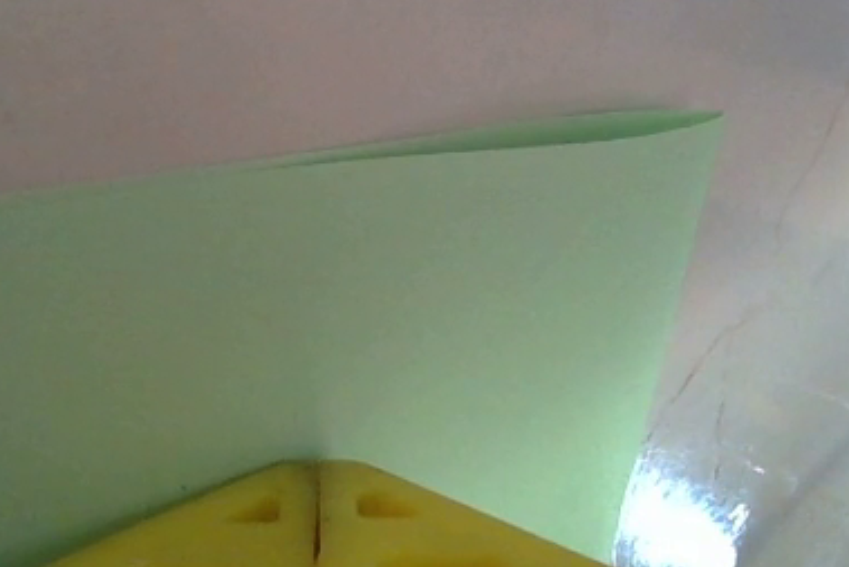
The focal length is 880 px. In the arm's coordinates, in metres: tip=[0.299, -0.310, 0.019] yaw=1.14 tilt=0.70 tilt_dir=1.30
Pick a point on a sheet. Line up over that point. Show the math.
Sheet: at (303, 283)
Going straight down, the gripper lands at: (311, 503)
Offset right in the image ≈ -0.001 m
Offset up in the image ≈ 0.027 m
Image right, in the arm's axes = (cos(yaw), sin(yaw)) = (cos(1.14), sin(1.14)) = (0.418, 0.909)
Image up, in the arm's axes = (-sin(yaw), cos(yaw)) = (-0.909, 0.418)
Move = offset right * image right + offset up * image up = -0.001 * (0.418, 0.909) + 0.027 * (-0.909, 0.418) = (-0.025, 0.010) m
Goal = tip + move = (0.299, -0.310) + (-0.025, 0.010) = (0.274, -0.300) m
Length of the move = sqrt((-0.025)^2 + 0.010^2) = 0.027 m
Lined up before the move (within 0.02 m)? 0.027 >= 0.02, so no
